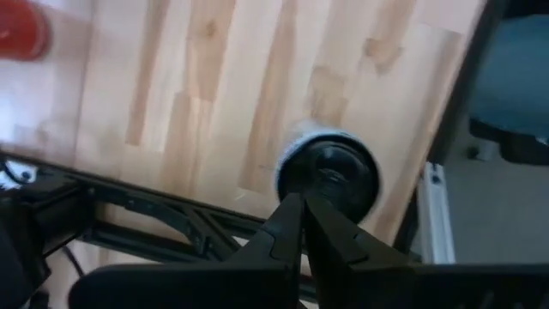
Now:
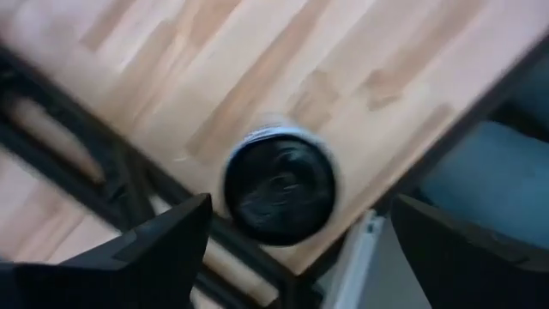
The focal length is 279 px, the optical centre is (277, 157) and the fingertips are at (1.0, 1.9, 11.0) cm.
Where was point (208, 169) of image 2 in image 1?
[265, 194]
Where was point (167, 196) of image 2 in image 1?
[243, 230]
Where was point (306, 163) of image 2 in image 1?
[340, 153]
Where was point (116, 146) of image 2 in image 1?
[185, 209]
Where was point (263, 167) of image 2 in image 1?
[306, 174]
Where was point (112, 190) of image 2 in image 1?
[201, 244]
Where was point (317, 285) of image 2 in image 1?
[412, 253]
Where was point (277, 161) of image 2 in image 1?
[315, 164]
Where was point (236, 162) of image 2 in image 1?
[281, 179]
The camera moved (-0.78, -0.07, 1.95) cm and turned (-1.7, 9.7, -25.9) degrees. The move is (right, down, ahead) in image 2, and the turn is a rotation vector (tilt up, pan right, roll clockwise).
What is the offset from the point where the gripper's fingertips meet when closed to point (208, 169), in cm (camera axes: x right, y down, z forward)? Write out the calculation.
Match in image 1: (265, 194)
Lens distortion: small
With the camera's turn undone = (265, 194) rotated by (1.7, -9.7, 25.9) degrees = (205, 167)
Disparity in x = 205 - 208 = -3 px, too small to triangulate
Depth: about 28.4 cm
Right of the camera = (x - centre x) * depth / focal length = (208 - 277) * 28.4 / 279 = -7.0 cm
Down from the camera = (y - centre y) * depth / focal length = (169 - 157) * 28.4 / 279 = 1.2 cm
From the fingertips = (right, down, depth) - fingertips = (-7.0, 1.2, 28.4) - (1.0, 1.9, 11.0) = (-8.0, -0.7, 17.4) cm
Between the fingers? no
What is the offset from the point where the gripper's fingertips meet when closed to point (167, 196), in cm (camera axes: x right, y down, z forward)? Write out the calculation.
Match in image 1: (243, 230)
Lens distortion: small
With the camera's turn undone = (243, 230) rotated by (1.7, -9.7, 25.9) degrees = (167, 191)
Disparity in y = 191 - 196 = -5 px, too small to triangulate
Depth: about 27.1 cm
Right of the camera = (x - centre x) * depth / focal length = (167 - 277) * 27.1 / 279 = -10.7 cm
Down from the camera = (y - centre y) * depth / focal length = (196 - 157) * 27.1 / 279 = 3.8 cm
From the fingertips = (right, down, depth) - fingertips = (-10.7, 3.8, 27.1) - (1.0, 1.9, 11.0) = (-11.7, 1.9, 16.1) cm
Between the fingers? no
